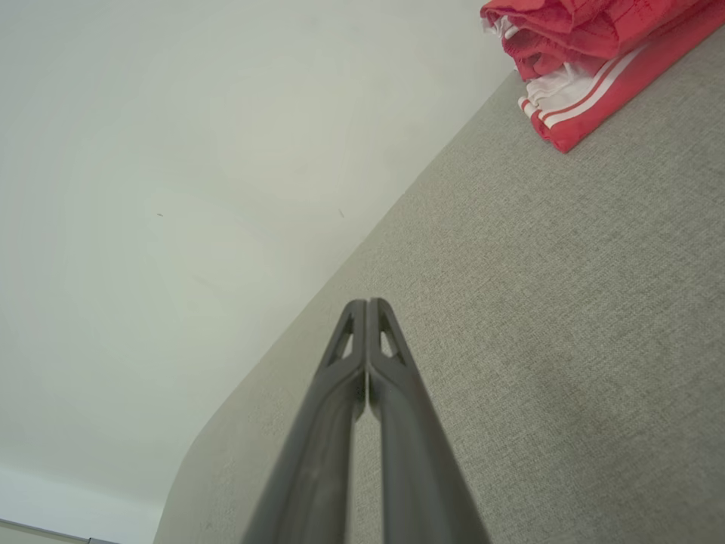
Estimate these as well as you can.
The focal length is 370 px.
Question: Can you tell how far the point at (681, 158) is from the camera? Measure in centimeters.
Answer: 17.6 cm or so.

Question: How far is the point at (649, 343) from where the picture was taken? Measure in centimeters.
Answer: Roughly 14.8 cm from the viewpoint.

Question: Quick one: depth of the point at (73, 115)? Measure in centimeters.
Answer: The point at (73, 115) sits about 55.1 cm away.

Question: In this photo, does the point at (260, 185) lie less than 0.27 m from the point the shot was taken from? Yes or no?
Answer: no

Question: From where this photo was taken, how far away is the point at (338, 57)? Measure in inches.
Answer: About 20.3 in from the camera.

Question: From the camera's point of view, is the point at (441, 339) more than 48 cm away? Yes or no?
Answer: no

